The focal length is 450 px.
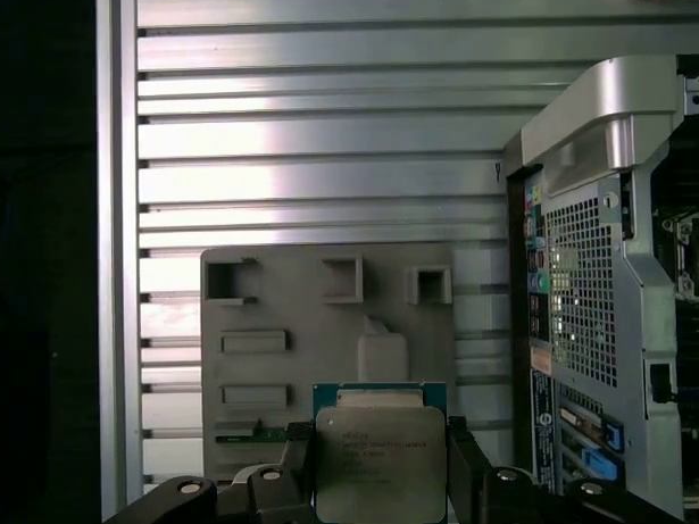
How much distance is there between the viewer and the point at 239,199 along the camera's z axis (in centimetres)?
40.1

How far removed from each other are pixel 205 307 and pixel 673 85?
0.36m

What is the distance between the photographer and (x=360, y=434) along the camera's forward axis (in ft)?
0.48

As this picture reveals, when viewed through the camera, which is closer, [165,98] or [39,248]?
[165,98]

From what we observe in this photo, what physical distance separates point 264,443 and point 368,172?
0.25 m

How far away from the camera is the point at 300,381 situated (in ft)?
1.27

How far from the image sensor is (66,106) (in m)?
1.23

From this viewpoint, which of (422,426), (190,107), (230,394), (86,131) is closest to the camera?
(422,426)

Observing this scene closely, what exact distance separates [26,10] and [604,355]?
1612 millimetres

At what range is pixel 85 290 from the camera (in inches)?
48.20

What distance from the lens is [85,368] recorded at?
121.7 centimetres

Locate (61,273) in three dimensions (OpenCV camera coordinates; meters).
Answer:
(-0.786, 0.031, 1.228)

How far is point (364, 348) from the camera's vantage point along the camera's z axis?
250 millimetres

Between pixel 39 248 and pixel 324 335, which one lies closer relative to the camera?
pixel 324 335

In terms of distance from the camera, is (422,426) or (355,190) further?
(355,190)

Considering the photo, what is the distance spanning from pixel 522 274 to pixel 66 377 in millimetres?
1277

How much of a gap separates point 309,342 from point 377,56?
26.1cm

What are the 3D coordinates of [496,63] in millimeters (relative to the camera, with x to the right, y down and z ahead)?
(131, -178, 401)

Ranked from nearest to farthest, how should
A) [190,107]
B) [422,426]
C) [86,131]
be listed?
1. [422,426]
2. [190,107]
3. [86,131]

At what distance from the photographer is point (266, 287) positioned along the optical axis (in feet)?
1.29

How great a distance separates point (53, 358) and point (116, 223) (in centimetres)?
105.4

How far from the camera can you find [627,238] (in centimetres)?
24.1

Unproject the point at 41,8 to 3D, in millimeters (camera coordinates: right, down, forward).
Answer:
(-849, -699, 1240)
